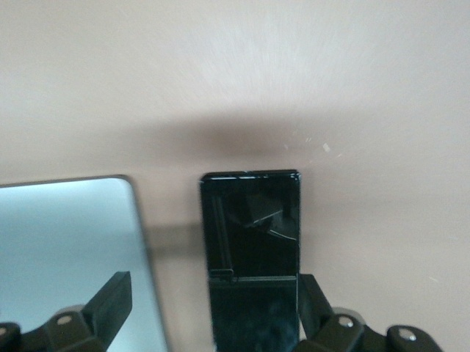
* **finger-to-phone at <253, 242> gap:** 4.3 centimeters.
